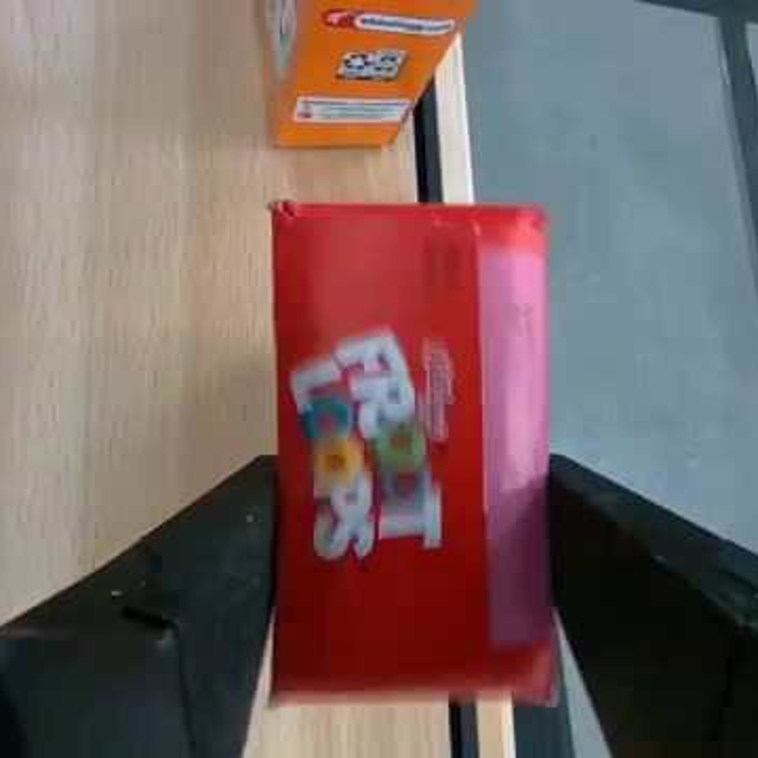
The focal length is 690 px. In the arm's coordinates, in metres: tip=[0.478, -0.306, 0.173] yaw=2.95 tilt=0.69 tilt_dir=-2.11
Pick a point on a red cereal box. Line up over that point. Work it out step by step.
Red cereal box: pixel (411, 453)
Spot straight below the gripper: (425, 491)
Offset right in the picture ≈ -0.008 m
Offset up in the picture ≈ 0.004 m
Picture right, in the arm's axes = (cos(yaw), sin(yaw)) = (cos(2.95), sin(2.95)) = (-0.982, 0.190)
Picture up, in the arm's axes = (-sin(yaw), cos(yaw)) = (-0.190, -0.982)
Move = offset right · picture right + offset up · picture up = -0.008 · (-0.982, 0.190) + 0.004 · (-0.190, -0.982) = (0.007, -0.005) m
Target = tip + move = (0.478, -0.306) + (0.007, -0.005) = (0.485, -0.311) m
Length of the move = √(0.007² + (-0.005)²) = 0.009 m
Lined up before the move (within 0.02 m)? 0.009 < 0.02, so yes
